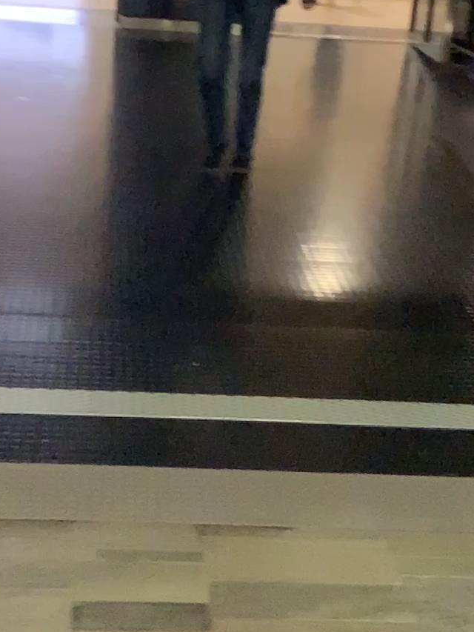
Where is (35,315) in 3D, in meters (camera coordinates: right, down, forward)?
(-0.69, 0.00, 3.98)

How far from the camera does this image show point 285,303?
4272mm

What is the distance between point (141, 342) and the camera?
3850mm

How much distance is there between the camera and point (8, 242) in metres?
4.58

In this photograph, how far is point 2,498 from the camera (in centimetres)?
296

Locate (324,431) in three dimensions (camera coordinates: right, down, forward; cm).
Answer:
(25, 33, 341)

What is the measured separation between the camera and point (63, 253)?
4522 millimetres

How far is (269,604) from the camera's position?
2655 millimetres

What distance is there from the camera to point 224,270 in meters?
4.54

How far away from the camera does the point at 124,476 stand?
10.3ft

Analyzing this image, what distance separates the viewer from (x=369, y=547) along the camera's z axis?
291cm
